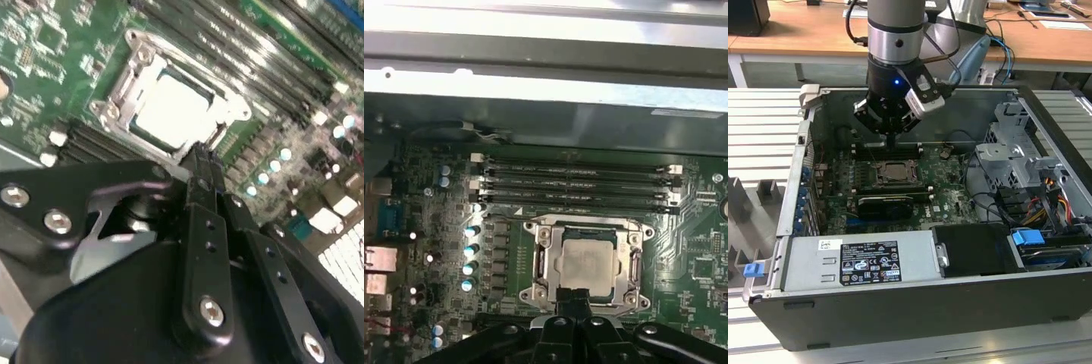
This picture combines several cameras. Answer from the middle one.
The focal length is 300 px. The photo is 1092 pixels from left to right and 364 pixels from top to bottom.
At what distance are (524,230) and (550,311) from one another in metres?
0.07

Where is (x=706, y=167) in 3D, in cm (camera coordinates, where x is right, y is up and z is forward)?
(12.7, 1.2, 23.4)

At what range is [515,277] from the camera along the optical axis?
23.6 centimetres

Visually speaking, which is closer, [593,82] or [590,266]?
[593,82]

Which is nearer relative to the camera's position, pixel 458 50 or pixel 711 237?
pixel 458 50

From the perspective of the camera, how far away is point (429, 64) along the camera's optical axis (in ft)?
0.30

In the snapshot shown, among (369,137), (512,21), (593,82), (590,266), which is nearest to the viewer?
(593,82)

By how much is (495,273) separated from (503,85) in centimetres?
17.9

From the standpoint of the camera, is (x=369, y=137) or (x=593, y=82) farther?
(x=369, y=137)

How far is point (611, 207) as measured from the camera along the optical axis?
23.4 centimetres

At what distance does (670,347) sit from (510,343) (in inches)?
2.10

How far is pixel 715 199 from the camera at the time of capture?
0.765ft

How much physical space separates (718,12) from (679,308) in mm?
255

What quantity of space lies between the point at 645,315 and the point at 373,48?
24.1 centimetres

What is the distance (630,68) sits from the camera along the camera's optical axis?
0.09 m

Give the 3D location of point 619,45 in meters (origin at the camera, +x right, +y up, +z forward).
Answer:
(0.022, 0.040, 0.088)

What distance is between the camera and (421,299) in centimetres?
23.3

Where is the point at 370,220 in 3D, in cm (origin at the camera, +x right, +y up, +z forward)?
(-12.8, -2.8, 21.9)

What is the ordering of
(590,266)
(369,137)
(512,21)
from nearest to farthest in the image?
(369,137)
(590,266)
(512,21)

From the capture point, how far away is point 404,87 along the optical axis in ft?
0.30

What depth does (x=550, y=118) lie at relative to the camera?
165 millimetres

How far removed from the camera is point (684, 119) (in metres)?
0.14

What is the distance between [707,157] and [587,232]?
0.365 feet
